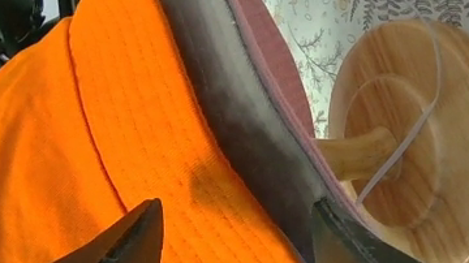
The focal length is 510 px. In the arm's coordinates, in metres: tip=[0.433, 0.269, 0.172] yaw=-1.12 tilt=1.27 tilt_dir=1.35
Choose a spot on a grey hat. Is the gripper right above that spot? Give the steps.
Grey hat: at (210, 68)
Where the gripper would land: (292, 194)
Error right in the picture ≈ -0.029 m
Error up in the picture ≈ 0.036 m
Picture right, in the arm's axes = (cos(yaw), sin(yaw)) = (cos(-1.12), sin(-1.12)) = (0.436, -0.900)
Picture up, in the arm's axes = (-sin(yaw), cos(yaw)) = (0.900, 0.436)
Move = error right × picture right + error up × picture up = -0.029 × (0.436, -0.900) + 0.036 × (0.900, 0.436) = (0.020, 0.042) m
Goal = tip + move = (0.433, 0.269) + (0.020, 0.042) = (0.453, 0.311) m
Distance to move = √(0.020² + 0.042²) = 0.047 m
Lined up (within 0.02 m)? 0.047 ≥ 0.02, so no
